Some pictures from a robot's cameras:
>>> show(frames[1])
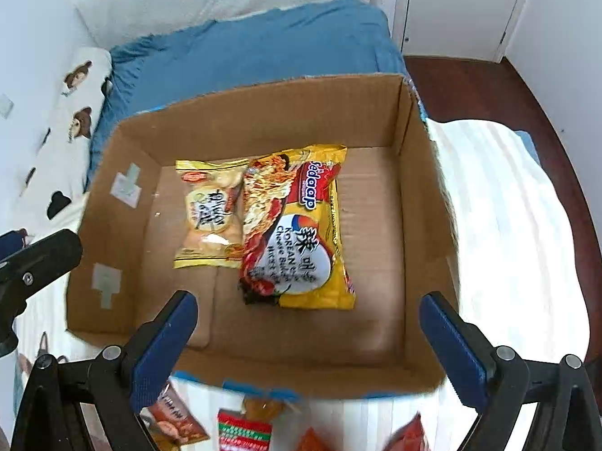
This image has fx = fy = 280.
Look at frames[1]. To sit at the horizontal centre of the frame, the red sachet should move left.
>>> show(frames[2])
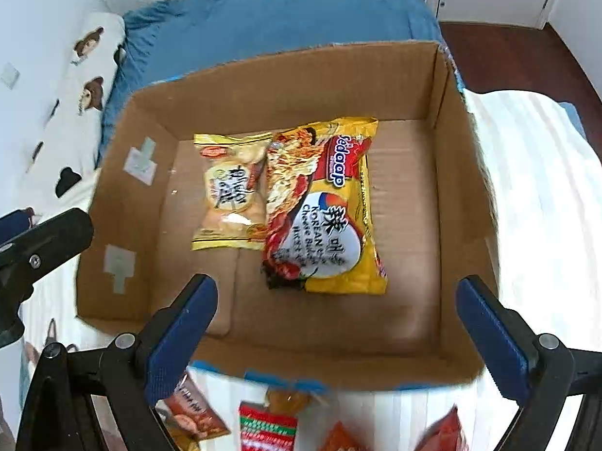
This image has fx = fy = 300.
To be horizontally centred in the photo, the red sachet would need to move left.
